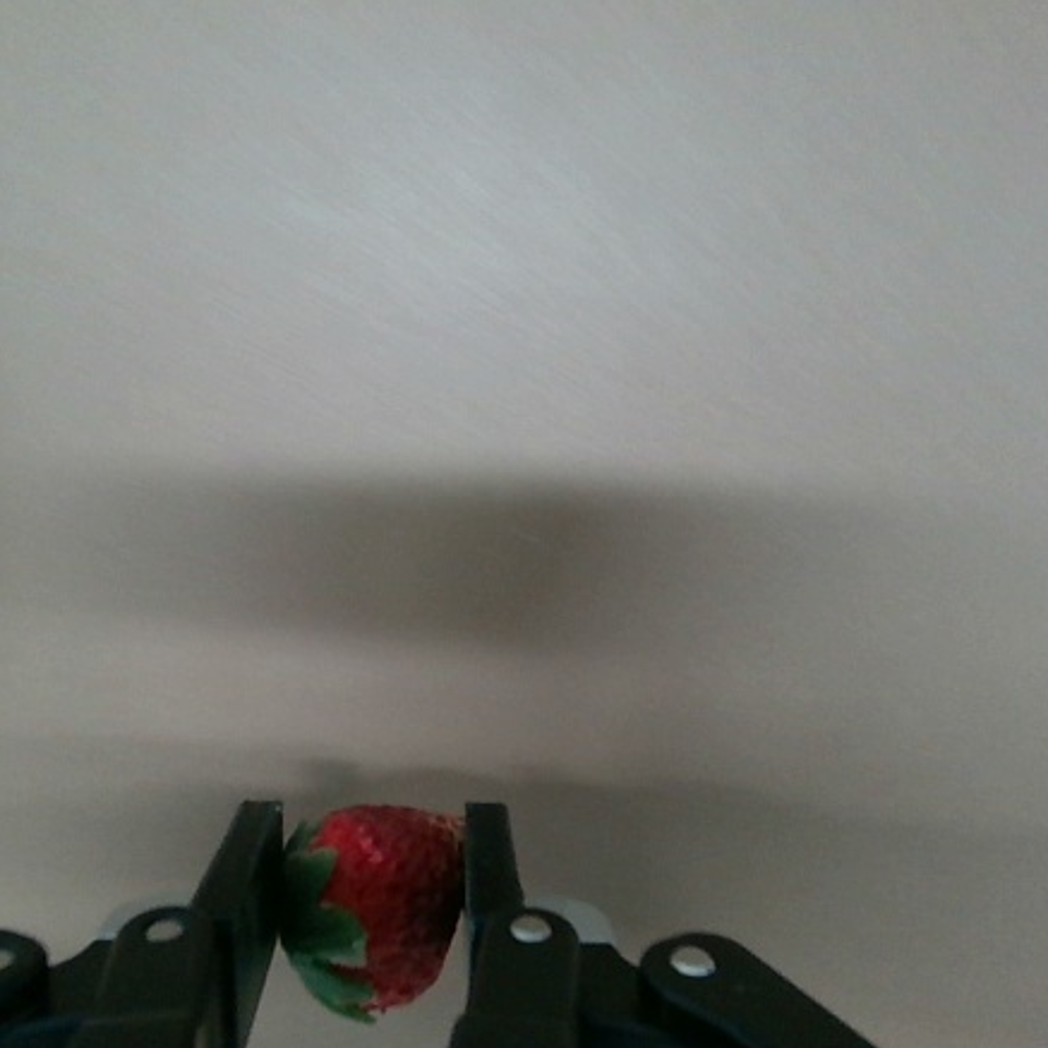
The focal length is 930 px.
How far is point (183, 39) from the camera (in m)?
0.170
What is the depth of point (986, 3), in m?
0.161
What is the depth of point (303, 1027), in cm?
19.3
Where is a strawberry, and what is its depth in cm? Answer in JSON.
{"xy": [368, 874], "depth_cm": 14.1}
